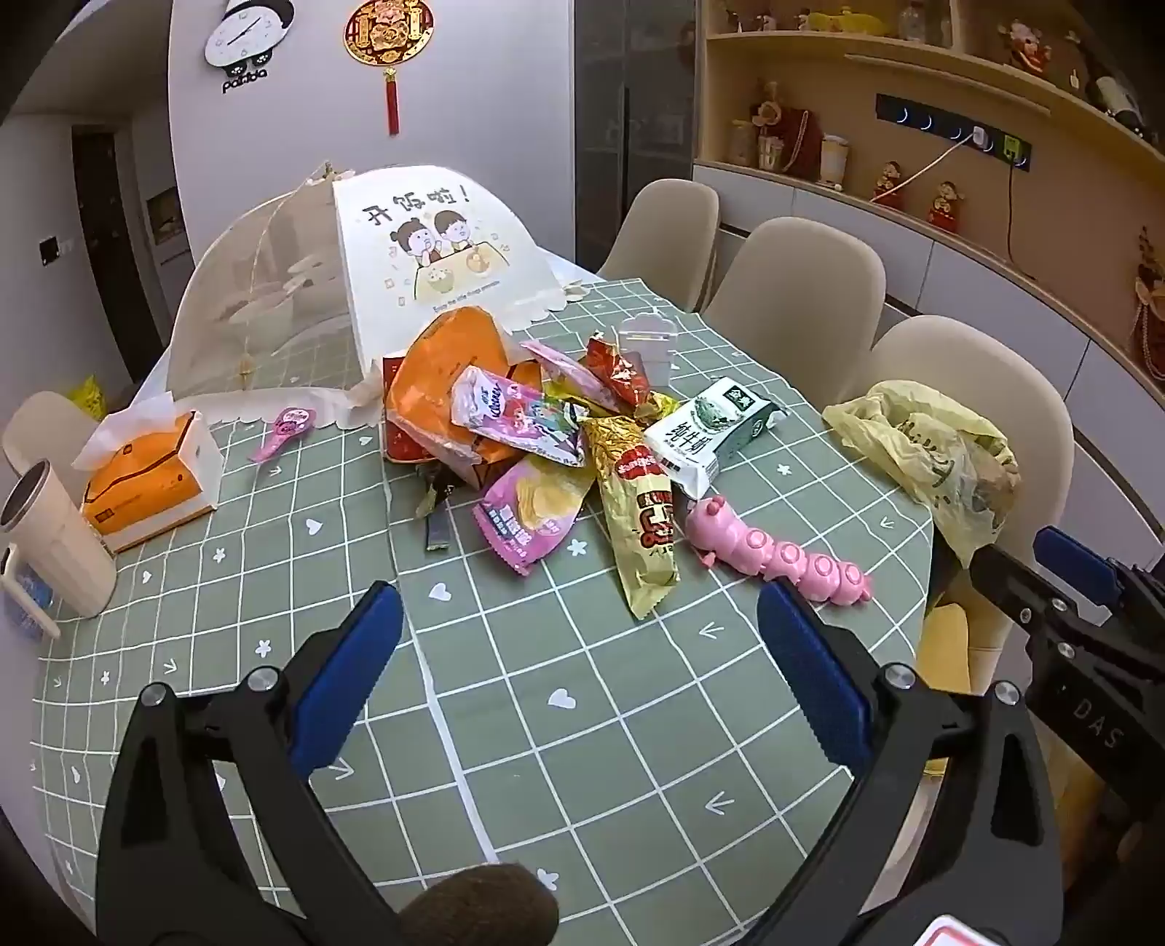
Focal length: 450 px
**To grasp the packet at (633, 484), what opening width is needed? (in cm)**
4.6 cm

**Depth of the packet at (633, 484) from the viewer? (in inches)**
11.5 in

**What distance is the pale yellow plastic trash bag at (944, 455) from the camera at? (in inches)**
12.4 in

